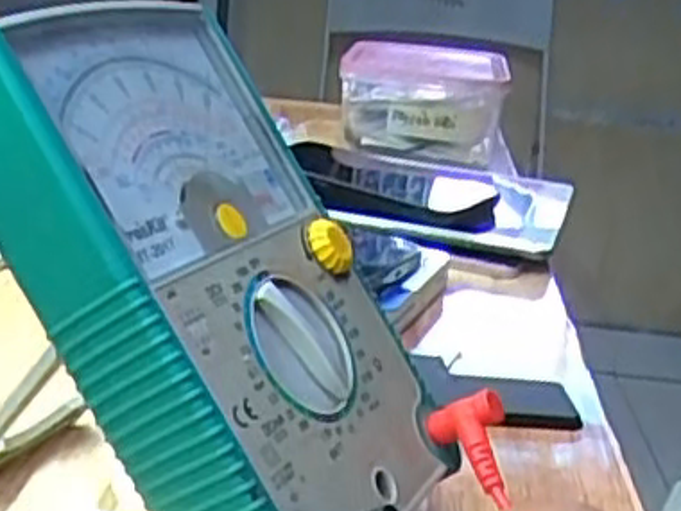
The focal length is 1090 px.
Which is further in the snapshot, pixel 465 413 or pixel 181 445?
pixel 465 413

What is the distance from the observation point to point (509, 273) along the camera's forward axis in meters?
0.606

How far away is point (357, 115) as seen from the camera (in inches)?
34.01

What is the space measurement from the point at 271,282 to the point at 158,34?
0.271ft

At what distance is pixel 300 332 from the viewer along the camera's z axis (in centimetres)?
29.8

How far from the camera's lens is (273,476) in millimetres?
263

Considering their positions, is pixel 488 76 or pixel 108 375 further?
pixel 488 76

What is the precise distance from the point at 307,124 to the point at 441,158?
7.39 inches

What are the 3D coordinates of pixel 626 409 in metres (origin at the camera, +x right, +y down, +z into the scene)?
(0.610, 0.330, 2.343)

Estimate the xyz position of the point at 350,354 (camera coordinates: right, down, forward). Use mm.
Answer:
(3, 29, 316)

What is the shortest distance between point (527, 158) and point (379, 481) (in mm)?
2179

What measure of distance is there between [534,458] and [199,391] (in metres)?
0.185

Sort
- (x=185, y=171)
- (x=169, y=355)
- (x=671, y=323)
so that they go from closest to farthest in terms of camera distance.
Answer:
(x=169, y=355) → (x=185, y=171) → (x=671, y=323)

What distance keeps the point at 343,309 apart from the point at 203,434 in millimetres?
80

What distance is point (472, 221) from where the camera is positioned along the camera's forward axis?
639mm

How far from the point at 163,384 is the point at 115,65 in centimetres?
9.4

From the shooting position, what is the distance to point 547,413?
0.422 m

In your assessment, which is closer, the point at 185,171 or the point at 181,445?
the point at 181,445

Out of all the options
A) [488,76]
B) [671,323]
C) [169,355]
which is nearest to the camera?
[169,355]

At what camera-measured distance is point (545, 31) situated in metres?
2.307

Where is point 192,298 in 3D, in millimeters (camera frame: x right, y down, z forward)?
(-37, 11, 270)

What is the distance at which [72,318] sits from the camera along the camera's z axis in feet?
0.855

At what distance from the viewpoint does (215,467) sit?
25.6 centimetres
